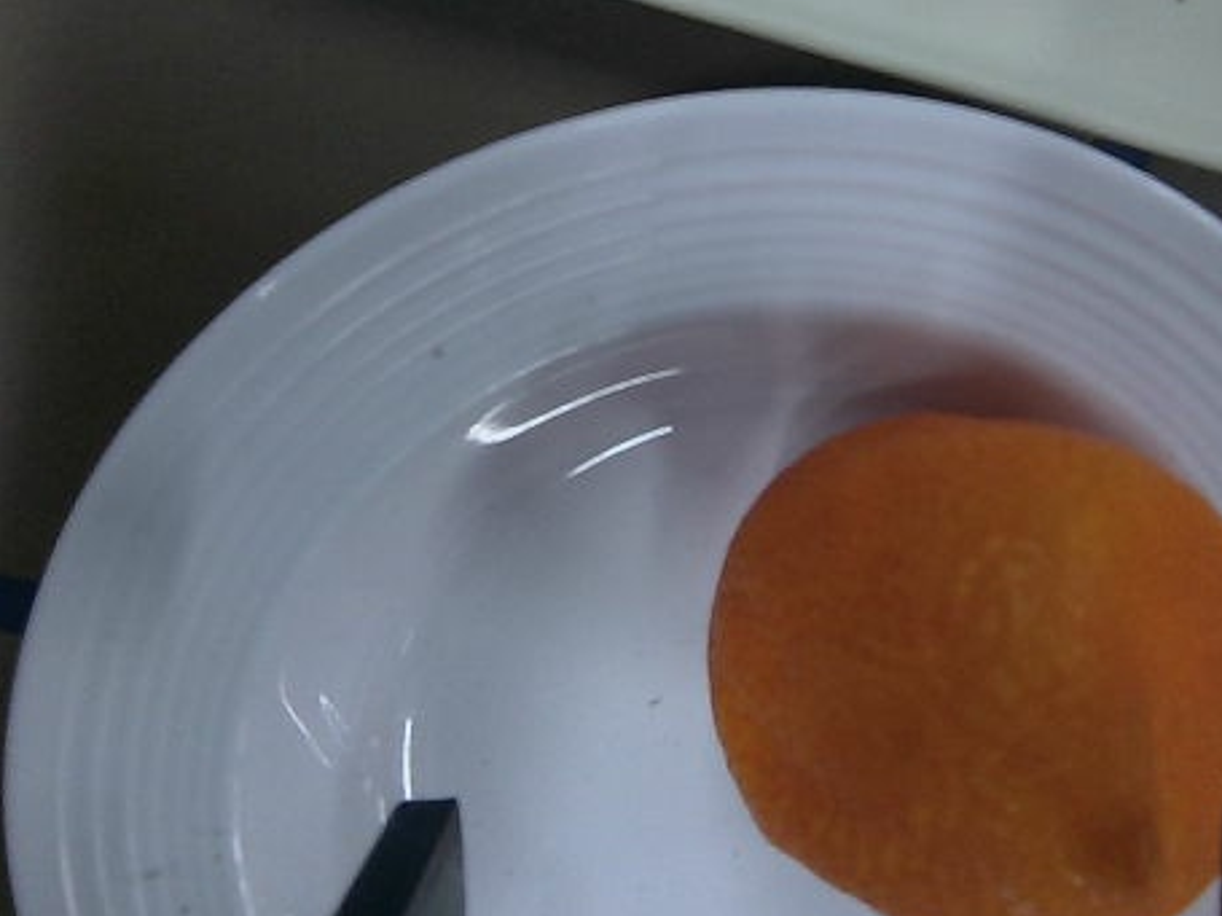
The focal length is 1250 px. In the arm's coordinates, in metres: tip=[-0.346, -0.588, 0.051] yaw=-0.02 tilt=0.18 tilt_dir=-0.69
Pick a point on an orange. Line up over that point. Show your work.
Orange: at (997, 678)
Spot straight below the gripper: (829, 826)
Gap right in the picture ≈ 0.021 m
Gap up in the picture ≈ 0.021 m
Picture right, in the arm's axes = (cos(yaw), sin(yaw)) = (cos(-0.02), sin(-0.02)) = (1.000, -0.020)
Picture up, in the arm's axes = (-sin(yaw), cos(yaw)) = (0.020, 1.000)
Move = gap right * picture right + gap up * picture up = 0.021 * (1.000, -0.020) + 0.021 * (0.020, 1.000) = (0.021, 0.021) m
Target = tip + move = (-0.346, -0.588) + (0.021, 0.021) = (-0.325, -0.567) m
Distance to move = sqrt(0.021^2 + 0.021^2) = 0.030 m
Lined up to begin with (within 0.02 m)? 0.030 >= 0.02, so no
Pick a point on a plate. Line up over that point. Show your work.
Plate: at (275, 546)
Spot straight below the gripper: (829, 826)
Gap right in the picture ≈ -0.072 m
Gap up in the picture ≈ 0.033 m
Picture right, in the arm's axes = (cos(yaw), sin(yaw)) = (cos(-0.02), sin(-0.02)) = (1.000, -0.020)
Picture up, in the arm's axes = (-sin(yaw), cos(yaw)) = (0.020, 1.000)
Move = gap right * picture right + gap up * picture up = -0.072 * (1.000, -0.020) + 0.033 * (0.020, 1.000) = (-0.071, 0.034) m
Target = tip + move = (-0.346, -0.588) + (-0.071, 0.034) = (-0.417, -0.554) m
Distance to move = sqrt((-0.071)^2 + 0.034^2) = 0.079 m
Lined up to begin with (within 0.02 m)? 0.079 >= 0.02, so no
